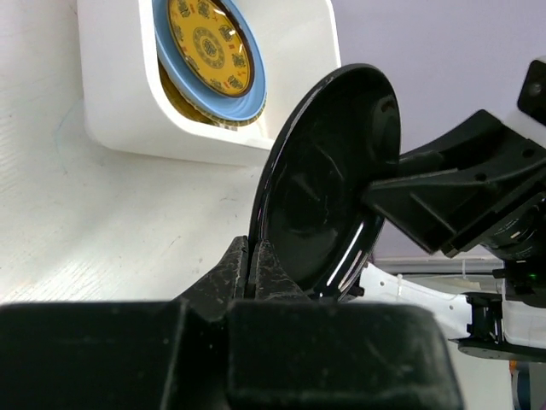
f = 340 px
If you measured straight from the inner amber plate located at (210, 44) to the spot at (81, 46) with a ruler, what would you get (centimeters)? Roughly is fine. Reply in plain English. Straight-line distance, the inner amber plate located at (210, 44) to the spot at (81, 46): 15 cm.
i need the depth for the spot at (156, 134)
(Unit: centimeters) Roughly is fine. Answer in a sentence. The camera sees the spot at (156, 134) at a depth of 29 cm.
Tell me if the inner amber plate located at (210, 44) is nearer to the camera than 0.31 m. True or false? false
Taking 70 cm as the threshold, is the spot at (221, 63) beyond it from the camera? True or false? false
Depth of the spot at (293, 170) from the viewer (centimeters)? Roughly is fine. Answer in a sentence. Looking through the camera, the spot at (293, 170) is about 19 cm away.
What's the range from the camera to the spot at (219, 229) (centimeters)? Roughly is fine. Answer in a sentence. The spot at (219, 229) has a depth from the camera of 51 cm.
